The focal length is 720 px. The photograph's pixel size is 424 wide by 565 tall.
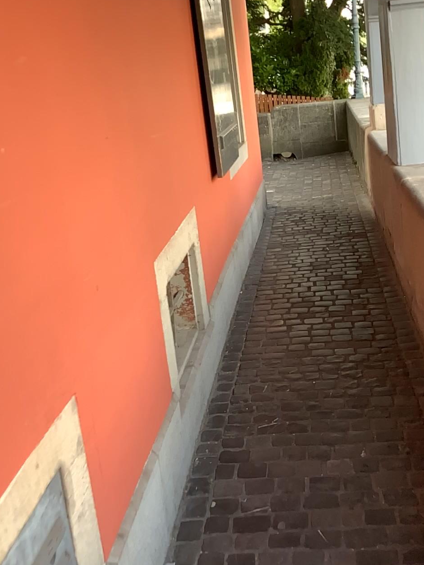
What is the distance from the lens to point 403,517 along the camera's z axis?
2.25m

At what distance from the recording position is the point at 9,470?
1.31 metres

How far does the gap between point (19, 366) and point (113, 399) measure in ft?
1.97

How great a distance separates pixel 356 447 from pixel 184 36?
202 cm

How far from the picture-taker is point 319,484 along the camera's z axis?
2.48 m

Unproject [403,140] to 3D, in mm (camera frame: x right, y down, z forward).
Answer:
(1146, -848, 4204)

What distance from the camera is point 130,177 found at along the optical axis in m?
2.31

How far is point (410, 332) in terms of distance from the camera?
359cm

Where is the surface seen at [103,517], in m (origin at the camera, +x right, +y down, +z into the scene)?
(-0.26, 0.57, 1.79)

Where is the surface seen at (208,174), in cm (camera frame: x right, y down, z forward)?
(-2, -58, 383)

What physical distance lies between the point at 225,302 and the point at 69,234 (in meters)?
2.69

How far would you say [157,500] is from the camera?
2.23 meters

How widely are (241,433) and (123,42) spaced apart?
154 centimetres

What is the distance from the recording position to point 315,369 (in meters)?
3.34

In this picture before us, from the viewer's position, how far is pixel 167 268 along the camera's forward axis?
108 inches

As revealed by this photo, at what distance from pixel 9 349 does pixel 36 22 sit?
2.39ft

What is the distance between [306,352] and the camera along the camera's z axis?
353cm
